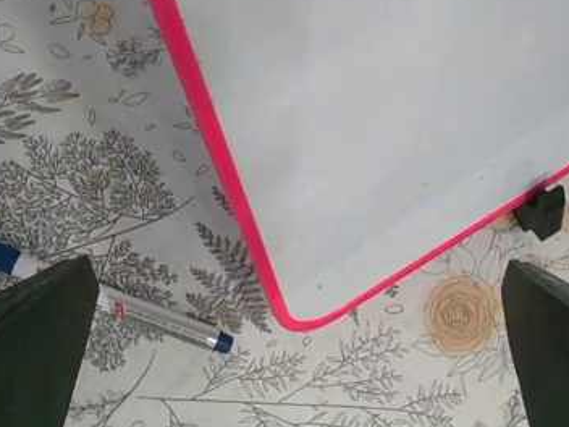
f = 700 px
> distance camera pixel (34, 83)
12.0 inches
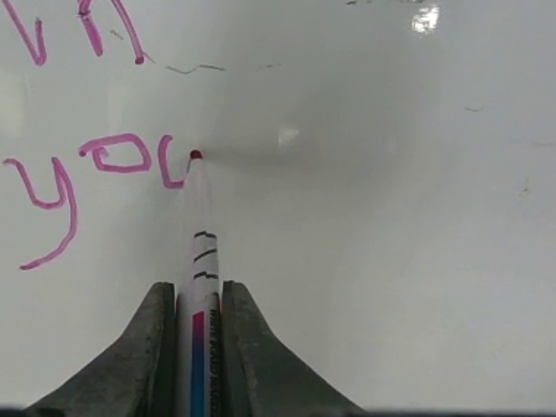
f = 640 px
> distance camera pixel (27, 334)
9.3 inches
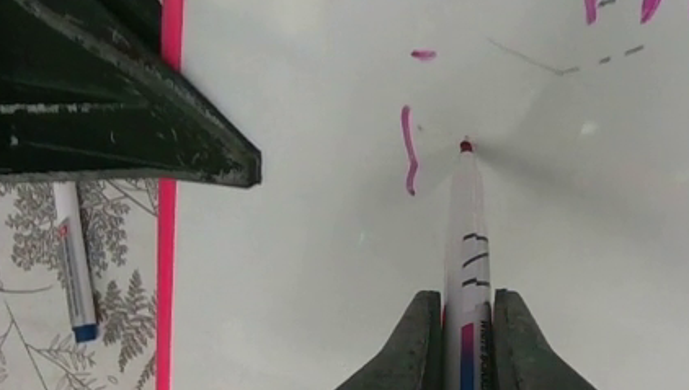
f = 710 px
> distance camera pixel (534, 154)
7.5 inches
